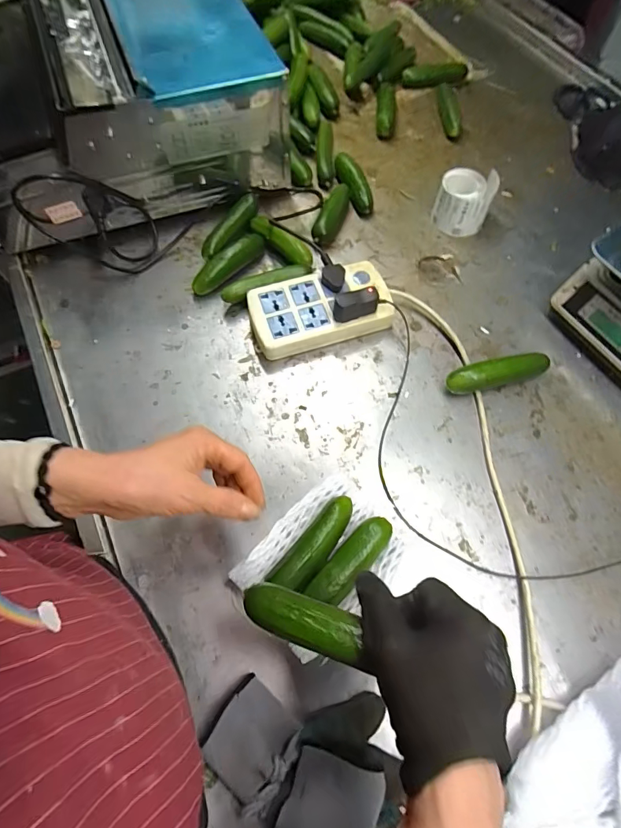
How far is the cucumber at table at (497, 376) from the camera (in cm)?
51.1
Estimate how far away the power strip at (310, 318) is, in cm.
55.1
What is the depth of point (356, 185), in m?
0.65
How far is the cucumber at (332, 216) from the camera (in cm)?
63.0
